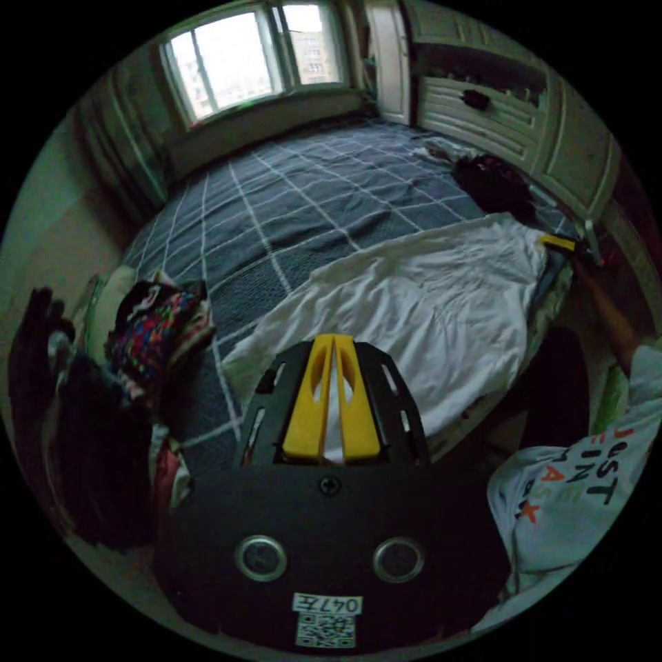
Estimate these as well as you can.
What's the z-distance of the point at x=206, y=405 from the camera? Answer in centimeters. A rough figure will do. 36
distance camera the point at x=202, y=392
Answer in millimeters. 370
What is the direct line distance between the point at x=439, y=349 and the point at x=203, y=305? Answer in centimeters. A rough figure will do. 57
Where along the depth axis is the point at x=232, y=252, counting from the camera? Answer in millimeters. 550
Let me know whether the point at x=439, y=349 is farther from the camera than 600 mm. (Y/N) N
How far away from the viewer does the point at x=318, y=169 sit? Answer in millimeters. 781
